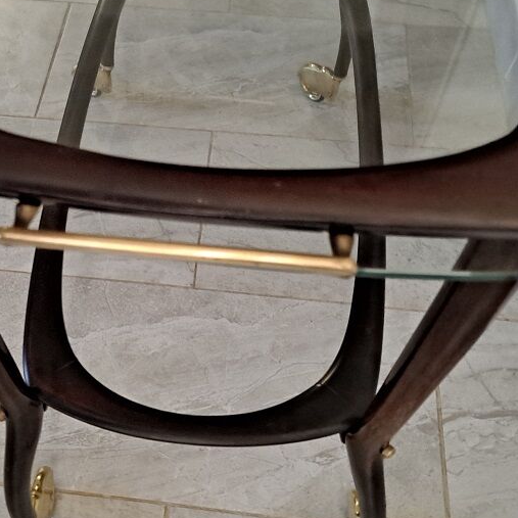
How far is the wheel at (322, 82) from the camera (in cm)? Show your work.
Edge pixels: (298, 81), (341, 81)
Actual size ≈ 7.2 cm
Size in pixels = 341 - 298 = 43 px
Focal length ≈ 760 px
Distance from the camera = focal length × actual size / size in pixels = 760 × 7.2 / 43 = 127.3 cm
